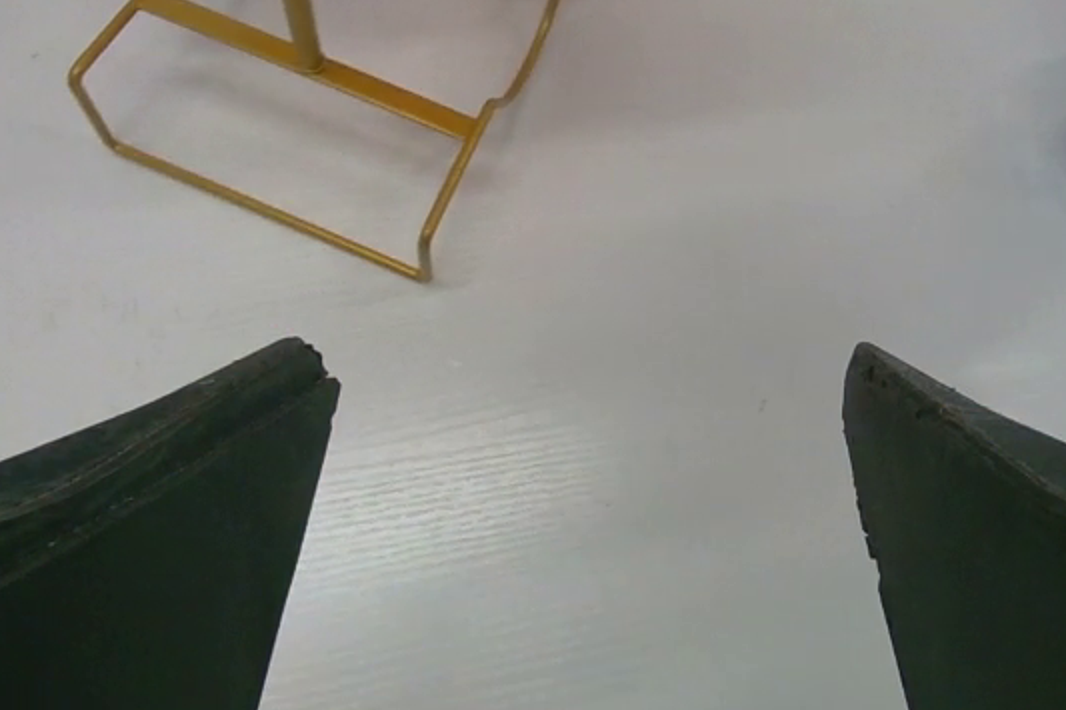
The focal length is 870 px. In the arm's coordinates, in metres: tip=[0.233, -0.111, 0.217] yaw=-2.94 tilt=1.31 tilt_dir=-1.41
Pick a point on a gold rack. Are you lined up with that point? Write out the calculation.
Gold rack: pixel (295, 53)
Spot straight below the gripper: (525, 518)
Error right in the image ≈ -0.101 m
Error up in the image ≈ 0.168 m
Image right, in the arm's axes = (cos(yaw), sin(yaw)) = (cos(-2.94), sin(-2.94)) = (-0.980, -0.200)
Image up, in the arm's axes = (-sin(yaw), cos(yaw)) = (0.200, -0.980)
Move = error right × image right + error up × image up = -0.101 × (-0.980, -0.200) + 0.168 × (0.200, -0.980) = (0.133, -0.144) m
Goal = tip + move = (0.233, -0.111) + (0.133, -0.144) = (0.366, -0.255) m
Distance to move = √(0.133² + (-0.144)²) = 0.196 m
Lined up (within 0.02 m)? 0.196 ≥ 0.02, so no
